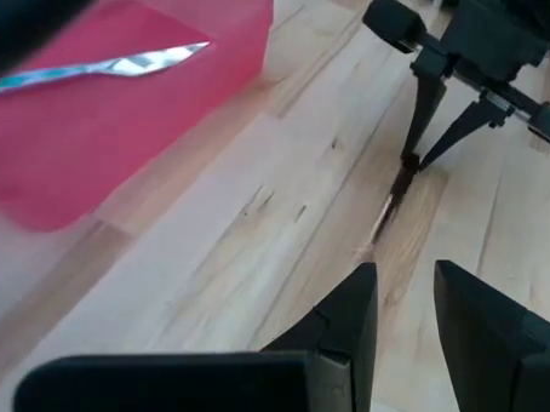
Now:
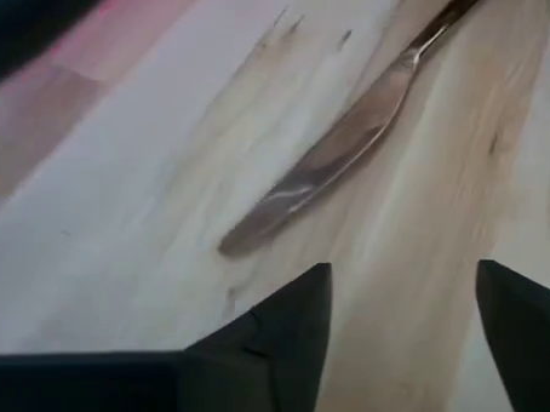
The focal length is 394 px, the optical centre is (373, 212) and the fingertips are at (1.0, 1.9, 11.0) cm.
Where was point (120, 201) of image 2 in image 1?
[139, 328]
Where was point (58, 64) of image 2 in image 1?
[99, 218]
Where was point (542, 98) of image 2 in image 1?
[422, 267]
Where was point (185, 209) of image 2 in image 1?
[184, 336]
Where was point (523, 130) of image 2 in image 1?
[408, 289]
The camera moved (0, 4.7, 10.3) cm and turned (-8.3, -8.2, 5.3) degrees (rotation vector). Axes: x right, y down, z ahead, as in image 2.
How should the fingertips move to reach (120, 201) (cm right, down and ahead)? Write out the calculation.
Match in image 1: (139, 328)
Lens distortion: small
Without the rotation = (139, 328) rotated by (8.3, 8.2, -5.3) degrees = (224, 279)
Parallax in x = 224 - 120 = 104 px
Pixels from centre = 224 - 373 = -149 px
Depth = (focal length * move right - pixels from centre * move ahead) / parallax = (394 * 0 - (-149) * 10.3) / 104 = (0 - (-1534.7)) / 104 = 1534.7 / 104 = 14.8 cm
Right of the camera = (x - centre x) * depth / focal length = (120 - 373) * 14.8 / 394 = -9.5 cm
Down from the camera = (y - centre y) * depth / focal length = (201 - 212) * 14.8 / 394 = -0.4 cm
From the fingertips = (right, down, depth) - fingertips = (-9.5, -0.4, 14.8) - (1.0, 1.9, 11.0) = (-10.5, -2.3, 3.8) cm
Between the fingers? no
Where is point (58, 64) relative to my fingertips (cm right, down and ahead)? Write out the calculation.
Match in image 1: (99, 218)
Lens distortion: small
Without the rotation = (99, 218) rotated by (8.3, 8.2, -5.3) degrees = (174, 183)
Parallax in y = 183 - 64 = 119 px
Pixels from centre = 183 - 212 = -29 px
Depth = (focal length * move down - pixels from centre * move ahead) / parallax = (394 * 4.7 - (-29) * 10.3) / 119 = (1851.8 - (-298.7)) / 119 = 2150.5 / 119 = 18.1 cm
Right of the camera ~ -14.7 cm
Down from the camera ~ -6.9 cm
From the fingertips = (right, down, depth) - fingertips = (-14.7, -6.9, 18.1) - (1.0, 1.9, 11.0) = (-15.7, -8.8, 7.1) cm
Between the fingers? no
